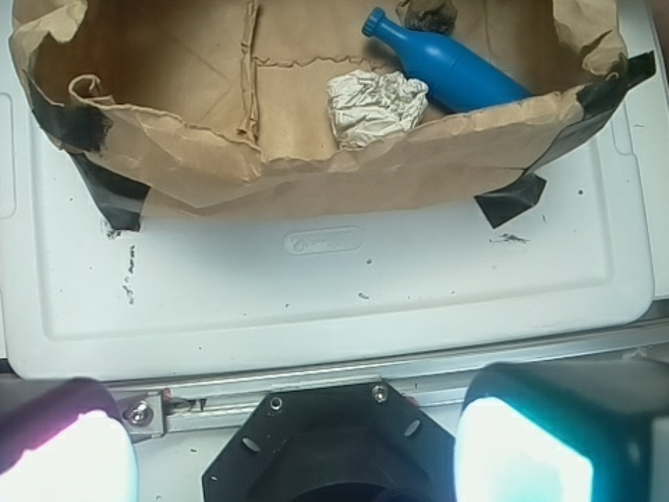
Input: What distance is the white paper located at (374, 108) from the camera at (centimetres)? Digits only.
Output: 28.2
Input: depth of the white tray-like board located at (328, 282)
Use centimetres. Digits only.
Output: 28.3
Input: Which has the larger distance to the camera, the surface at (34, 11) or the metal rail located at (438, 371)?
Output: metal rail located at (438, 371)
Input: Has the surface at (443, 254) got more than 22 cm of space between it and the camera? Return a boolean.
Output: true
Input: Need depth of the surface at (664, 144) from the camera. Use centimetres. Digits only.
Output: 31.4
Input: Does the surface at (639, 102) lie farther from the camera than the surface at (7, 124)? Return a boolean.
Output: true
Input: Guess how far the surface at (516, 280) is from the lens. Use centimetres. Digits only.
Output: 29.6
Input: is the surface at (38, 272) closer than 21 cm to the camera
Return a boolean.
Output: false
